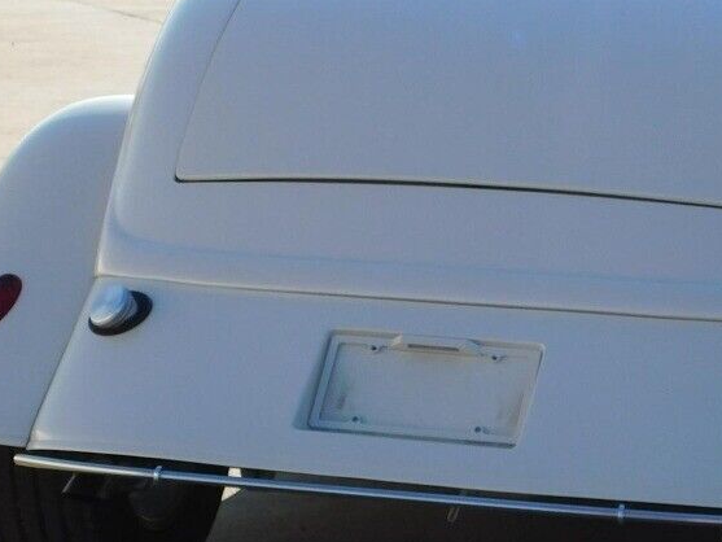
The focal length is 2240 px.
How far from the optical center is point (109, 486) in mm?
4183

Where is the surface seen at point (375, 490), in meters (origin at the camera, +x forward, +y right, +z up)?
(3.68, 0.02, -0.36)

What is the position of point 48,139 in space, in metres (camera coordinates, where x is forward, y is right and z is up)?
(4.46, -0.61, 0.26)

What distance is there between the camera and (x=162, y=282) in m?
4.02

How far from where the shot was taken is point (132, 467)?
12.6 ft

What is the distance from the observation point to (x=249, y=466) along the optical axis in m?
3.74

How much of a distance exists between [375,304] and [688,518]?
68 centimetres

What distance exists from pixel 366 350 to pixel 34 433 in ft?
1.95

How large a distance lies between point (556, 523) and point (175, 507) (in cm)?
92

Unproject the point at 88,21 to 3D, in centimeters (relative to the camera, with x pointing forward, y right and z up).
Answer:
(1600, -193, 177)

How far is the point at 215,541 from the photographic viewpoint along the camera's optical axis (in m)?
4.86

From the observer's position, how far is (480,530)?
16.1ft

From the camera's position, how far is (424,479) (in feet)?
12.0

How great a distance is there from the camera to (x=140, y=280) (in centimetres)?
404

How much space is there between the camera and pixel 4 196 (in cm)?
435
